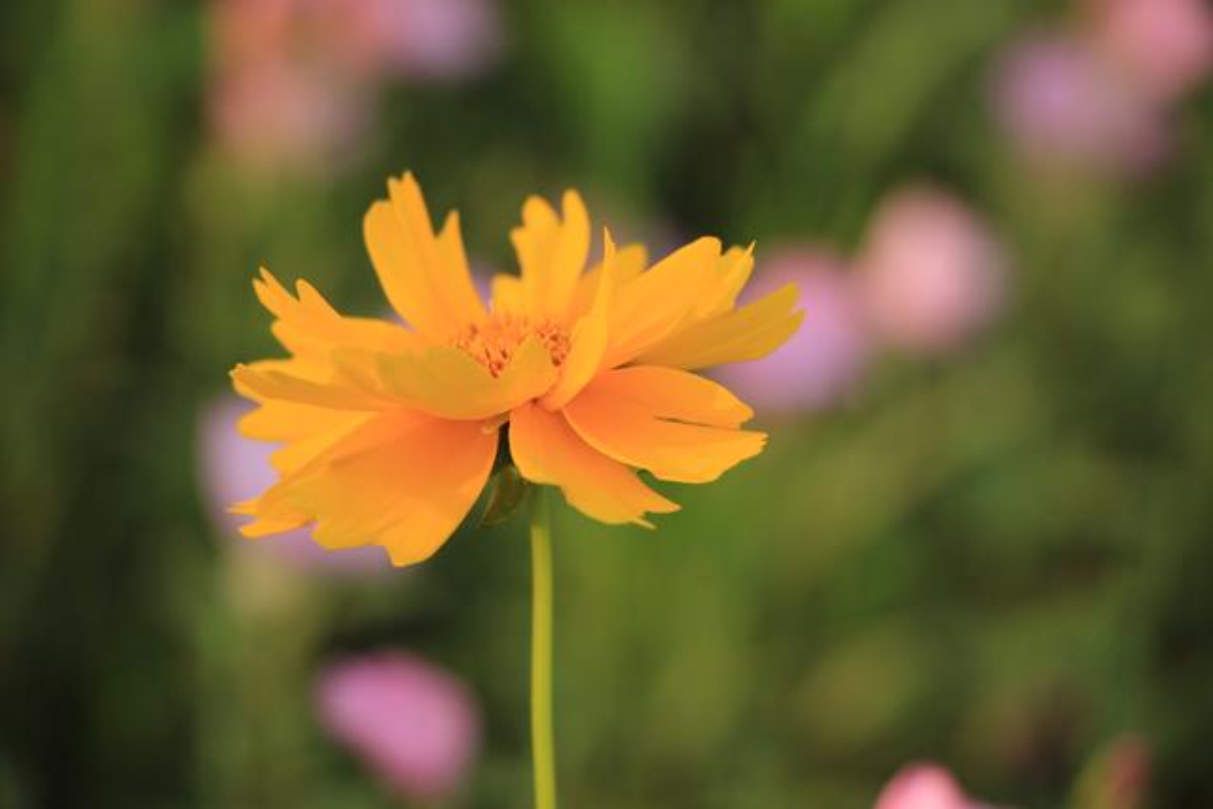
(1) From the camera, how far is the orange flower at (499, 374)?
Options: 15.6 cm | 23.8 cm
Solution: 23.8 cm
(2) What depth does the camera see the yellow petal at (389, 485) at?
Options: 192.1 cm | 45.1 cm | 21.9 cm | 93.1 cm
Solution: 21.9 cm
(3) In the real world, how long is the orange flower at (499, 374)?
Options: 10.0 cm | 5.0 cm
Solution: 5.0 cm
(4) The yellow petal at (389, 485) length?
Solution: 2.1 cm
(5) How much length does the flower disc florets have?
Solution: 1.1 cm
